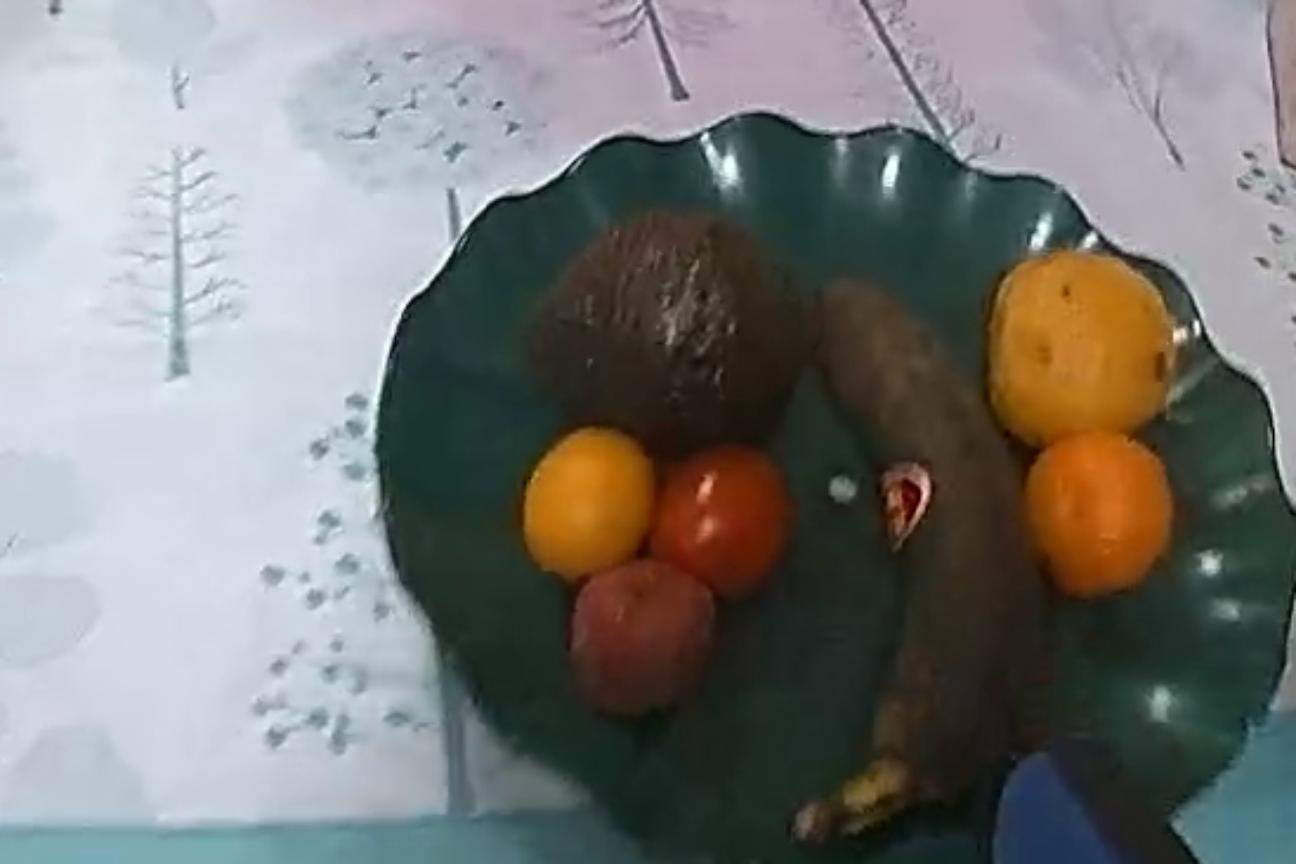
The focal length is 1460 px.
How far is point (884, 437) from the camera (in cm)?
34.3
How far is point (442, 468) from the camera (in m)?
0.350
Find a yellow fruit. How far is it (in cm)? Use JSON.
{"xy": [1082, 348], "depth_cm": 33.9}
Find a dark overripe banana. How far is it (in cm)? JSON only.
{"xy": [936, 579], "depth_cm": 31.3}
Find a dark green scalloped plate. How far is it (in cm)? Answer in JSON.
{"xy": [1207, 626], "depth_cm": 32.0}
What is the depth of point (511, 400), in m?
0.373
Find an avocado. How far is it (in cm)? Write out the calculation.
Position in the image: (669, 329)
Edges: (554, 282), (804, 382)
Size in the image = sqrt((804 - 554)**2 + (382 - 282)**2) = 269 px
True size ~ 6.5 cm
Distance = focal length * true size / size in the image = 1460 * 6.5 / 269 = 35.3 cm
